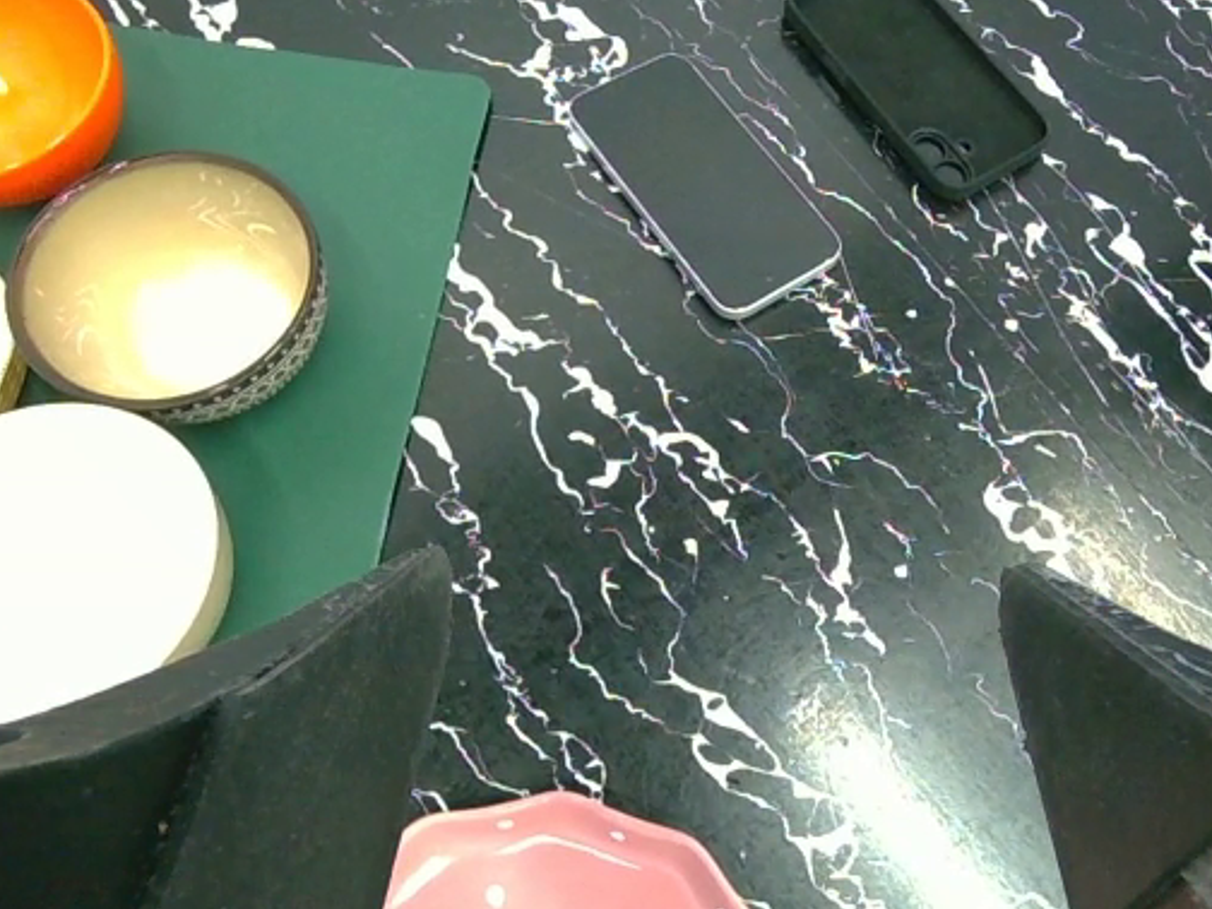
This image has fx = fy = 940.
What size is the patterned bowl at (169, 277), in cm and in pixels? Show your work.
True size ≈ 11.4 cm
Edges: (8, 287), (325, 287)
Size in pixels = 325 − 8 = 317 px
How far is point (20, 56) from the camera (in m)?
0.411
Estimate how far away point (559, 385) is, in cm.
41.8
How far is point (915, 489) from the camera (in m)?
0.417
